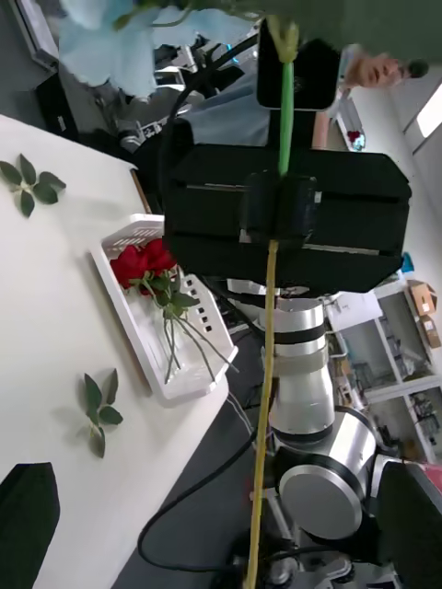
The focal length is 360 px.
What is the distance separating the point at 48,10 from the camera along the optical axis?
2.49m

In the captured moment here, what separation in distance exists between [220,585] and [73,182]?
211.7 centimetres

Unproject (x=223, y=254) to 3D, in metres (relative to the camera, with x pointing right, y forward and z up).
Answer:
(0.002, 0.181, 0.020)

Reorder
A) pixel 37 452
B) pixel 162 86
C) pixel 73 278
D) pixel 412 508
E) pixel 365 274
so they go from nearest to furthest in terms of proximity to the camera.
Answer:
pixel 412 508 < pixel 365 274 < pixel 37 452 < pixel 73 278 < pixel 162 86

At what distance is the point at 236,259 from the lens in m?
0.18

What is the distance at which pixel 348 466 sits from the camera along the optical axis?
350mm

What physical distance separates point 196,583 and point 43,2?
3.69 meters

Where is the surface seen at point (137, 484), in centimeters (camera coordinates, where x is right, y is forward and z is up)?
(-13.4, 59.2, -31.4)

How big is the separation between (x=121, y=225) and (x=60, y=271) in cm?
13.8

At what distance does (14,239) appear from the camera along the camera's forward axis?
54.0cm

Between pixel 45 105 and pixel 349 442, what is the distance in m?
2.34

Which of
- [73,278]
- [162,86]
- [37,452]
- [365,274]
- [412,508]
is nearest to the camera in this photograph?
[412,508]

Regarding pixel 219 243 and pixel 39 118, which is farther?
pixel 39 118

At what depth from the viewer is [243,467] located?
2.73 m

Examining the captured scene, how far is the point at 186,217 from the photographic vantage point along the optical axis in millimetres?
181

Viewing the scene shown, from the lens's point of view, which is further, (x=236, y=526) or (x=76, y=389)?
(x=236, y=526)

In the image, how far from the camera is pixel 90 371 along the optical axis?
587 millimetres

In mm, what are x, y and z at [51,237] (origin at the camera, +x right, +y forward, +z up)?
(-287, 614, 98)

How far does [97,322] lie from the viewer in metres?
0.65

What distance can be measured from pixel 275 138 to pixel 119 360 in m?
0.55

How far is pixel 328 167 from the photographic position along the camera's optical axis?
0.555ft

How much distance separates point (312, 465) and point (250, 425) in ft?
9.77

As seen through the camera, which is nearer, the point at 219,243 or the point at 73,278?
the point at 219,243
